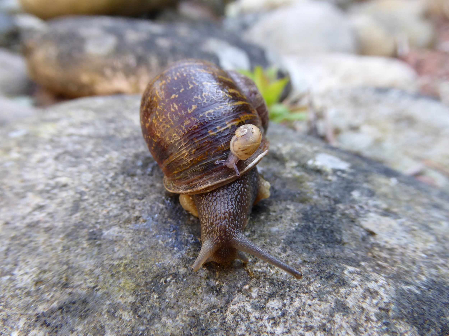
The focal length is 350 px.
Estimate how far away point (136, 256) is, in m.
0.07
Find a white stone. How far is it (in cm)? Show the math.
Pixel: (347, 73)
Endpoints: (282, 65), (416, 74)
Span in the image = sqrt((416 - 282)**2 + (74 - 65)**2) = 134 px
Real span ~ 7.1 cm
Distance from the camera = focal length * real span / span in the image = 350 * 7.1 / 134 = 18.5 cm
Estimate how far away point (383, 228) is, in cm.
7.9
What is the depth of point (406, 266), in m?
0.07
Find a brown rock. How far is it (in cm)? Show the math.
Pixel: (126, 54)
Endpoints: (27, 59), (261, 48)
Span in the image = sqrt((261 - 27)**2 + (59 - 48)**2) = 234 px
Real span ~ 10.7 cm
Distance from the camera = focal length * real span / span in the image = 350 * 10.7 / 234 = 16.0 cm
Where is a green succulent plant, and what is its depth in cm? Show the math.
Pixel: (273, 94)
Endpoints: (254, 67), (293, 120)
Span in the image = sqrt((293 - 254)**2 + (120 - 67)**2) = 66 px
Real span ~ 2.4 cm
Distance from the camera = focal length * real span / span in the image = 350 * 2.4 / 66 = 12.7 cm
